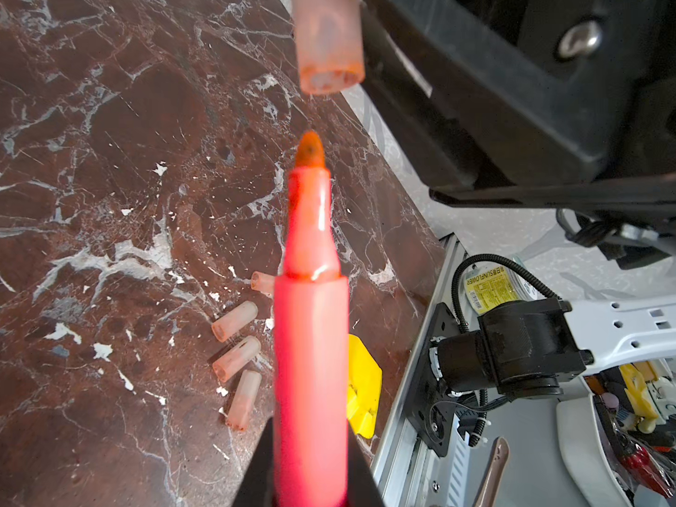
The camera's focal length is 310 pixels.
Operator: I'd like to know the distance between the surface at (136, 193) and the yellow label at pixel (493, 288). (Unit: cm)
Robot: I get 54.2cm.
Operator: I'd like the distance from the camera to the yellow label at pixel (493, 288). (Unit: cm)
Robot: 55.9cm from the camera.
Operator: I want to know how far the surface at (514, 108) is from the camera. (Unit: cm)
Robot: About 7.1cm.
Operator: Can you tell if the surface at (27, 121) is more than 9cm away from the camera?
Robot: yes
